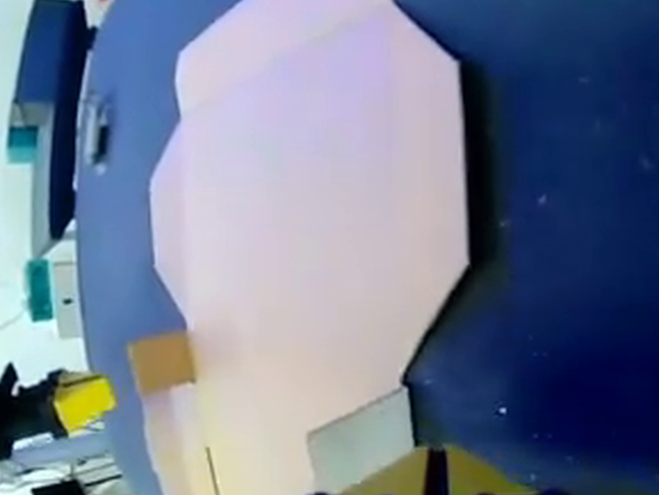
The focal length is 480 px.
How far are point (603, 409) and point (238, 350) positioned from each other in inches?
7.51

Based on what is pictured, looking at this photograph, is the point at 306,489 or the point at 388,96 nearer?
the point at 388,96

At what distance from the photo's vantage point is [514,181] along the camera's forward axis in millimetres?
125

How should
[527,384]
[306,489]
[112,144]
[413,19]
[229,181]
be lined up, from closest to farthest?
[527,384]
[413,19]
[306,489]
[229,181]
[112,144]

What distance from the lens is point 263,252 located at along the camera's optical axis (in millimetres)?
225

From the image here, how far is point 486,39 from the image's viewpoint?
12.9cm

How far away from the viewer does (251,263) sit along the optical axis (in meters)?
0.234

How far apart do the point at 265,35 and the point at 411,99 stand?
0.363 ft

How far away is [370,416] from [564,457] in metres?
0.061

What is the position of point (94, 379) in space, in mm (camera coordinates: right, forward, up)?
(-153, 270, -80)

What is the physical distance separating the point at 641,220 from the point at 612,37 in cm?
4.9

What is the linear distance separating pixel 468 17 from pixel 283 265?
12.8 centimetres

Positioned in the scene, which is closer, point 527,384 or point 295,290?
point 527,384

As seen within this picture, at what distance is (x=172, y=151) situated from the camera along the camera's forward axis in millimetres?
317

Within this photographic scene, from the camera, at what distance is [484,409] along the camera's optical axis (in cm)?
13.5

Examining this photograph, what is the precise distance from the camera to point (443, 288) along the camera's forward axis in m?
0.142

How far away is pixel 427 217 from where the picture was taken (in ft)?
0.482

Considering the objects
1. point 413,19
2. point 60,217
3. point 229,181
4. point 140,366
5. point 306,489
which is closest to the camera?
point 413,19

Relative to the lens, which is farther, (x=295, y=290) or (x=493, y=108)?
(x=295, y=290)

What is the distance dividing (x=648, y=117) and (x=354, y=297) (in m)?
0.118

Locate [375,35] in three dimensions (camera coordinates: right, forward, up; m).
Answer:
(0.014, 0.164, 0.078)

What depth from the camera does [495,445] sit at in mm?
132

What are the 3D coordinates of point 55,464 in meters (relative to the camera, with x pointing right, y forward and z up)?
(-1.089, 1.471, -0.780)
